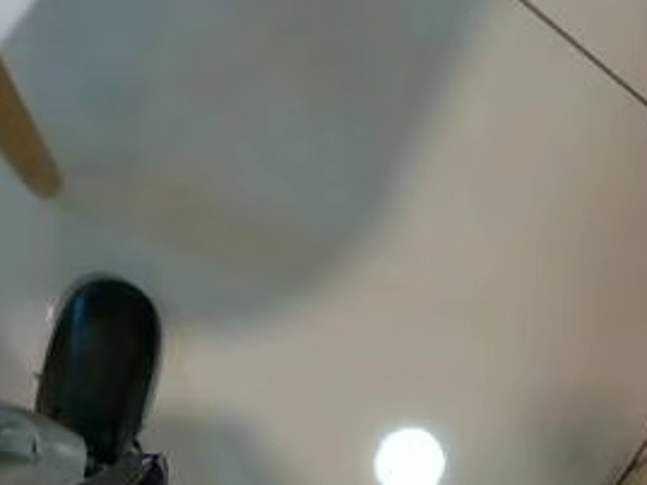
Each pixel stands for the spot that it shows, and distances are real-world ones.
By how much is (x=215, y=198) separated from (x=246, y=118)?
2.16 inches

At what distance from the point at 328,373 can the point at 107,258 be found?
164 millimetres

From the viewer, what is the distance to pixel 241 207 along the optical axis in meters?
0.646

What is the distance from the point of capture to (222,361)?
25.48 inches

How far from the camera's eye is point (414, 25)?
66.5 centimetres

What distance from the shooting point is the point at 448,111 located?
0.670 m

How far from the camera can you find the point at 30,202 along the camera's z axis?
627 mm

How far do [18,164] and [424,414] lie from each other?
1.025 feet

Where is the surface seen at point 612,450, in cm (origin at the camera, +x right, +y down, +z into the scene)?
(21.3, 15.3, 69.5)

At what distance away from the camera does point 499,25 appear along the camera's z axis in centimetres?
67.8

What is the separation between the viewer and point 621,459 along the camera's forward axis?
69.7cm

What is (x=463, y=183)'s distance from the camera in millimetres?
673

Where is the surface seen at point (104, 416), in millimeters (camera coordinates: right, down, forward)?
(-136, 109, 603)

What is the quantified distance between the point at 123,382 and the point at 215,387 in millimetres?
64
